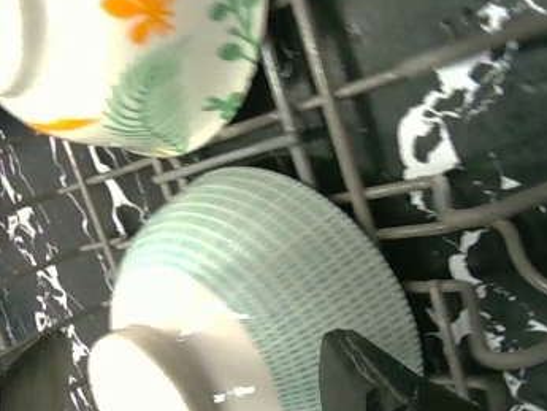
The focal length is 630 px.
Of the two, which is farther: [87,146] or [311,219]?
[87,146]

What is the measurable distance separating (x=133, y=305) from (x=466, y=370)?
98mm

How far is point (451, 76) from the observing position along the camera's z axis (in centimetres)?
15.8

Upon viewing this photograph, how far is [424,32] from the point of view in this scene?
0.159 meters

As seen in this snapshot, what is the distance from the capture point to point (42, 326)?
0.375m

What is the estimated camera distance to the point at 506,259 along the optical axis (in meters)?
0.163

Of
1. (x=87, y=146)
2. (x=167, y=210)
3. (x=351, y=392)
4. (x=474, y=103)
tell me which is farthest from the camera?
(x=87, y=146)

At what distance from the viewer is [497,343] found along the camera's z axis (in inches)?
6.77

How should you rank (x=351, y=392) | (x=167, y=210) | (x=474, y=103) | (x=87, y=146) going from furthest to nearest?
(x=87, y=146), (x=167, y=210), (x=474, y=103), (x=351, y=392)

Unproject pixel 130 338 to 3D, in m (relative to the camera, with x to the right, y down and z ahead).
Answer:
(-0.038, 0.035, 0.161)

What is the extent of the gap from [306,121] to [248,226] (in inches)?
1.64

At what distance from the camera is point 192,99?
17.8cm

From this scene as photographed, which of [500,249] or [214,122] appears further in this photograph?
[214,122]

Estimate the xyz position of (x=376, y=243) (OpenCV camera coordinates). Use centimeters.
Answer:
(2.9, 1.1, 18.0)

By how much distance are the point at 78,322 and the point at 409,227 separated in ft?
0.752

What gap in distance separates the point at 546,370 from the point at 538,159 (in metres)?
0.057

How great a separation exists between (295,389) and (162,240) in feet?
0.178

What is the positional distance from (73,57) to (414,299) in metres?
0.116

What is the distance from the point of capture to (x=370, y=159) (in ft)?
0.591

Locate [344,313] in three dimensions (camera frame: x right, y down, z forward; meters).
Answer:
(0.018, 0.028, 0.161)

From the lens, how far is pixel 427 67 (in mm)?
161

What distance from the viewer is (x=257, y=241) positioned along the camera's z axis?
0.161 m
